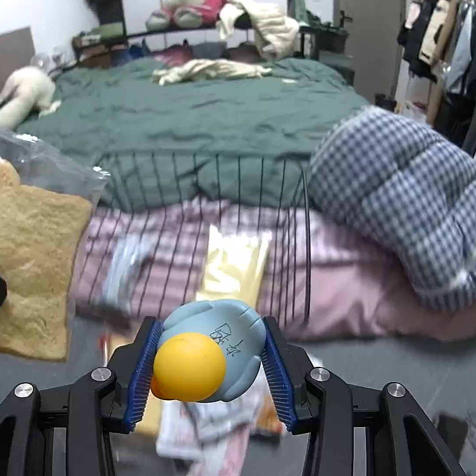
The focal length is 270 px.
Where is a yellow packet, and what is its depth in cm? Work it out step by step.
Location: (234, 266)
Endpoints: (206, 260), (263, 272)
Size in pixels = √((263 - 206)² + (272 - 260)²) = 58 px
True size ≈ 7.9 cm
Distance = focal length × true size / size in pixels = 270 × 7.9 / 58 = 36.8 cm
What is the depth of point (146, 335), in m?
0.097
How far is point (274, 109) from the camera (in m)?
0.753
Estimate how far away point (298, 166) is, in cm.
43.3
